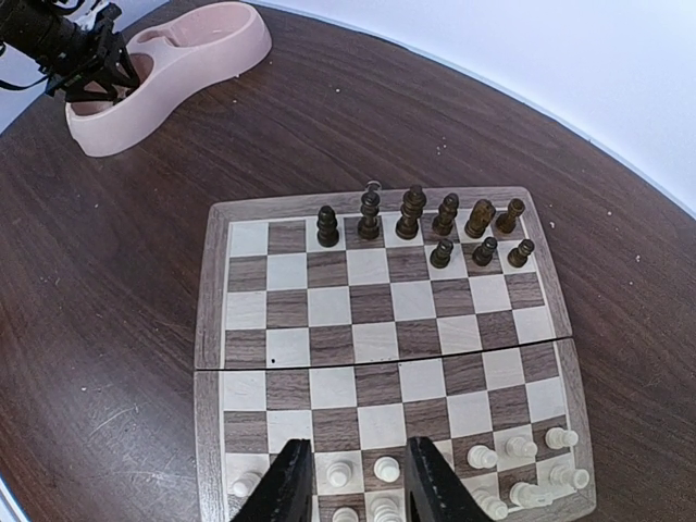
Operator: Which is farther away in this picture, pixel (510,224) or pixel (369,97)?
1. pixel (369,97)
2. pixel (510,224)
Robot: 1
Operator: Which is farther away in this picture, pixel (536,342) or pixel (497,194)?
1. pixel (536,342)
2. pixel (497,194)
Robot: 2
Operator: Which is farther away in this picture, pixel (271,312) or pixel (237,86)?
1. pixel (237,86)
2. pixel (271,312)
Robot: 1
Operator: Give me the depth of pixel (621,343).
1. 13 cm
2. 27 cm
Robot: 2
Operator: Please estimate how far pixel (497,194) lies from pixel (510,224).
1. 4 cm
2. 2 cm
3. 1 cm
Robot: 1
